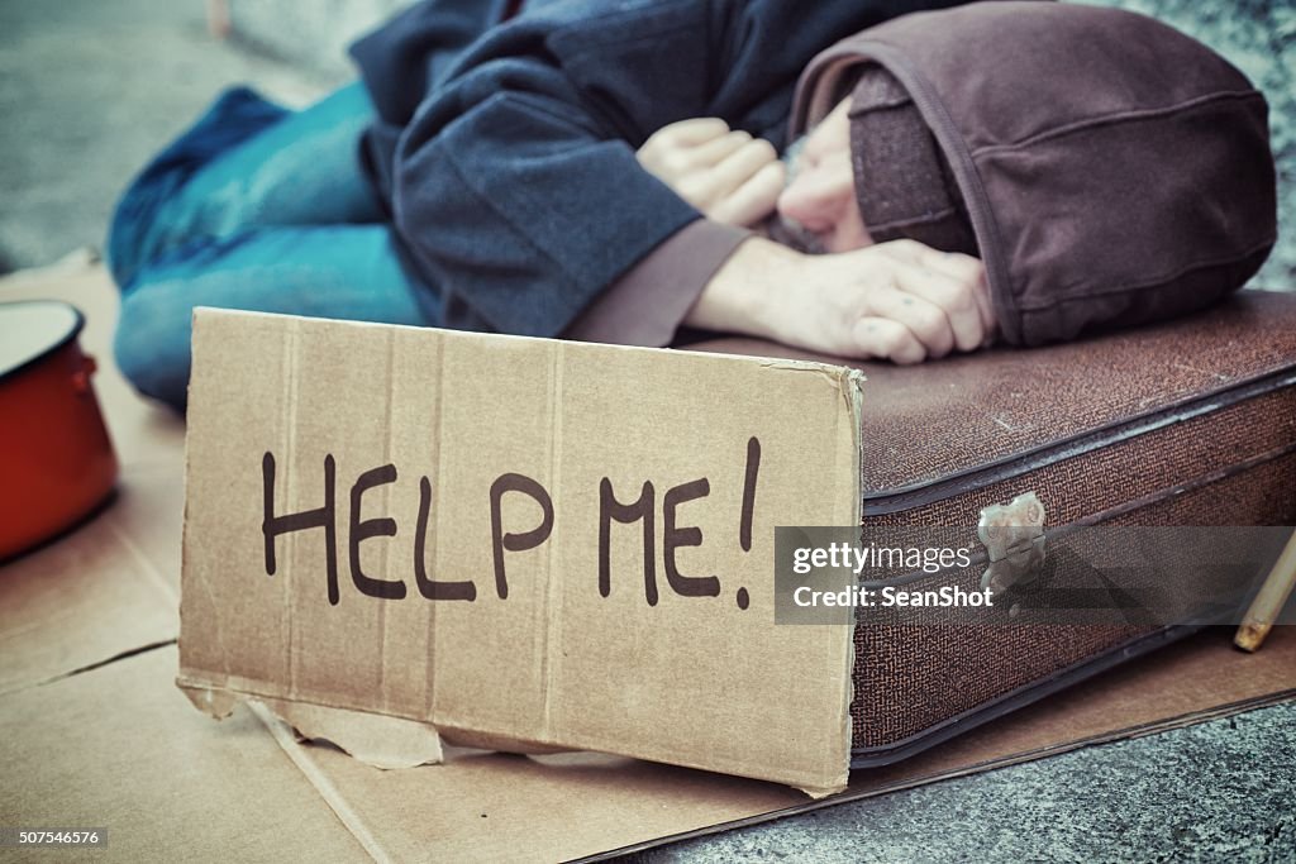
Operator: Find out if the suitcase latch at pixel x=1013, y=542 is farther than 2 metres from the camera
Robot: no
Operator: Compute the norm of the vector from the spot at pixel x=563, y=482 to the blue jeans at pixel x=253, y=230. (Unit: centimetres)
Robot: Around 69.1 centimetres.
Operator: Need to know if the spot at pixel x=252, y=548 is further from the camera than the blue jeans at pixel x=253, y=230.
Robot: no
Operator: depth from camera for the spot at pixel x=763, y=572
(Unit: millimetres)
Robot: 868 millimetres from the camera.
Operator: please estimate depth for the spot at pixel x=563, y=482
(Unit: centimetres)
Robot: Depth: 89.4 centimetres.
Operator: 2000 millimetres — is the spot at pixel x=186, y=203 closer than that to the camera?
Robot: yes
